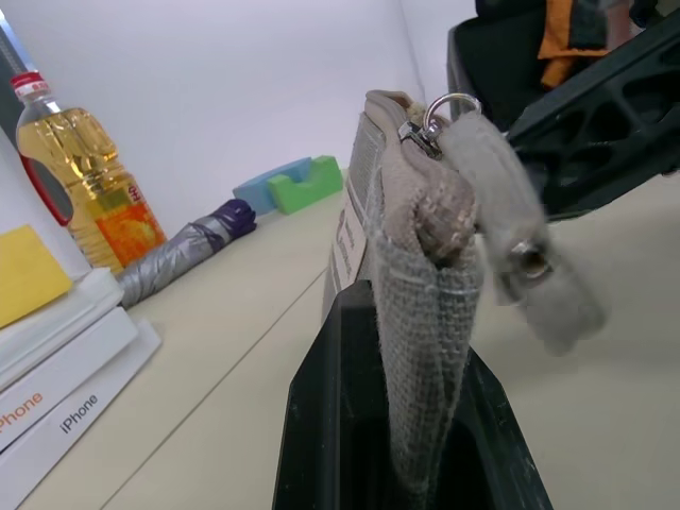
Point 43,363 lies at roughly 28 cm from the camera.
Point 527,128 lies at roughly 10 cm from the camera.
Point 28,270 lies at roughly 29 cm from the camera.
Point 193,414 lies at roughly 26 cm from the camera.
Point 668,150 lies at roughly 10 cm from the camera.
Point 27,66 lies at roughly 54 cm from the camera.
